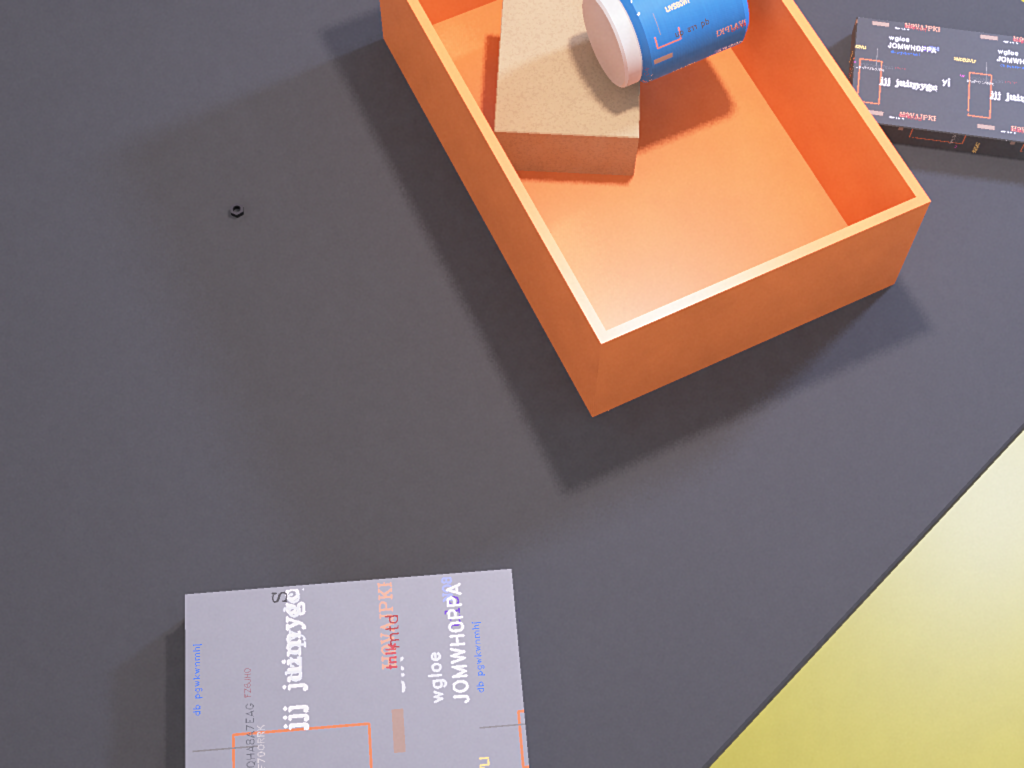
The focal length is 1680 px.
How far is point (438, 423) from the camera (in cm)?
123.4
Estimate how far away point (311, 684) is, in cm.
111.8
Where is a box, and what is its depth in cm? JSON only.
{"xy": [560, 95], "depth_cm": 129.1}
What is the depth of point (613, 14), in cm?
122.7
